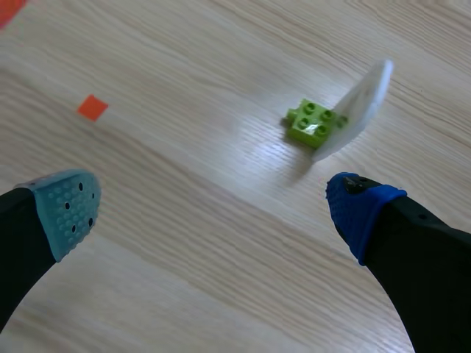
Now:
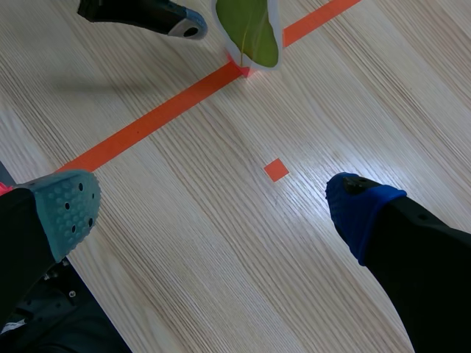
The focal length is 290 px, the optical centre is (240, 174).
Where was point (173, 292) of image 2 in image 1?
hidden
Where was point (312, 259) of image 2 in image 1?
[173, 192]
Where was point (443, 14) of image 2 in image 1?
out of view
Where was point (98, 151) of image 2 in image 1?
out of view
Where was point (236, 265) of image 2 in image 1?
hidden
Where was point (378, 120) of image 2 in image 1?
[200, 18]
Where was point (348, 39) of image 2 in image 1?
out of view
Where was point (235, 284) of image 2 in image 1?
[91, 254]
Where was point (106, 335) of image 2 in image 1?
out of view
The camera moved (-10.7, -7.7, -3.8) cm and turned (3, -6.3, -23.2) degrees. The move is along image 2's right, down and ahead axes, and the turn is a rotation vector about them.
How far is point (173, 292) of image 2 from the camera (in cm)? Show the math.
Same point in image 1: hidden, so can't triangulate
Depth ≈ 26.8 cm
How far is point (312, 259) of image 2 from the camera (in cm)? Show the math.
Same point in image 1: (173, 192)
Lens distortion: small
With the camera's turn undone = (173, 192) rotated by (-3, 6.3, 23.2) degrees = (200, 185)
Parallax in x = 200 − 312 = -112 px
Pixels from centre = 200 − 240 = -40 px
Depth = (focal length × move right − pixels from centre × move ahead) / parallax = (290 × (-10.7) − (-40) × (-3.8)) / (-112) = (-3103 − 152) / (-112) = -3255 / (-112) = 29.1 cm
